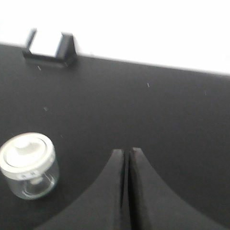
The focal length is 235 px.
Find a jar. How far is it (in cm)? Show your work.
Position in the image: (27, 165)
Edge pixels: (19, 134), (39, 197)
Span in the image = √((39 − 19)² + (197 − 134)²) = 66 px
Actual span ≈ 10.6 cm
Distance = focal length × actual span ÷ span in the image = 235 × 10.6 ÷ 66 = 37.7 cm
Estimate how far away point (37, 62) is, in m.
0.772
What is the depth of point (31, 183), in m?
0.352
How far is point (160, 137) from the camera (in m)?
0.503
